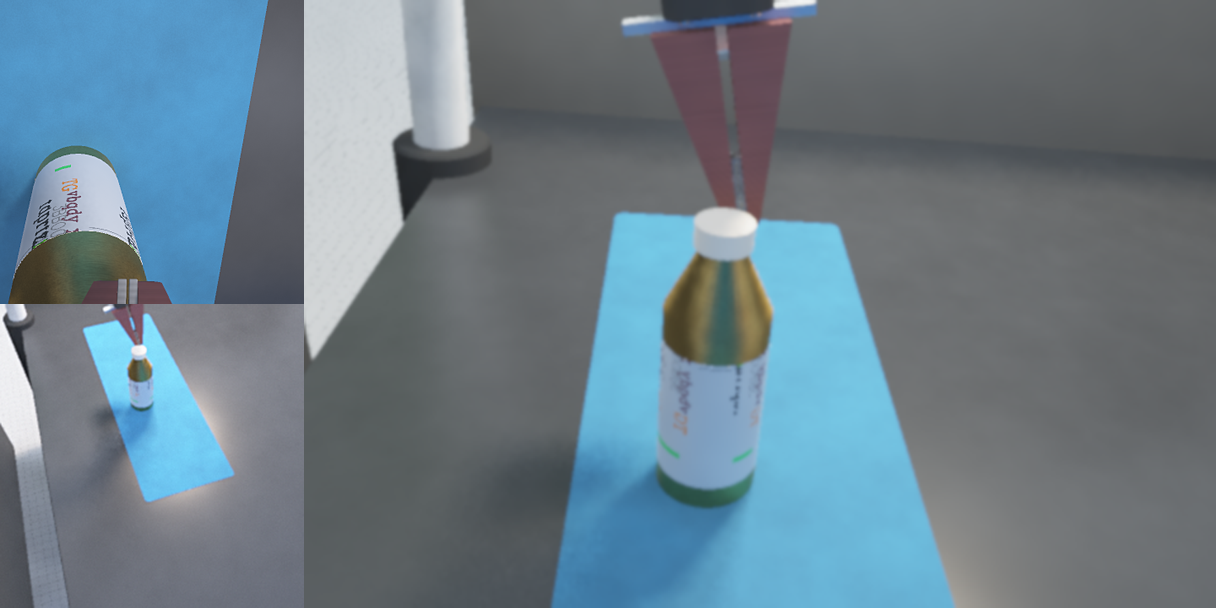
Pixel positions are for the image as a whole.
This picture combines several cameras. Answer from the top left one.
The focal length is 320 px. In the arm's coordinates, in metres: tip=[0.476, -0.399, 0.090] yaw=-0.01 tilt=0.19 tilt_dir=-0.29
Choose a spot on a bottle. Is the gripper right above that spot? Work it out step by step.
Bottle: pixel (74, 231)
Where the gripper would land: (93, 129)
Error right in the image ≈ -0.014 m
Error up in the image ≈ -0.011 m
Image right, in the arm's axes = (cos(yaw), sin(yaw)) = (cos(-0.01), sin(-0.01)) = (1.000, -0.010)
Image up, in the arm's axes = (-sin(yaw), cos(yaw)) = (0.010, 1.000)
Move = error right · image right + error up · image up = -0.014 · (1.000, -0.010) + (-0.011) · (0.010, 1.000) = (-0.014, -0.011) m
New position = tip + move = (0.476, -0.399) + (-0.014, -0.011) = (0.462, -0.410) m
Distance to move = √((-0.014)² + (-0.011)²) = 0.018 m
Lined up (within 0.02 m)? 0.018 < 0.02, so yes
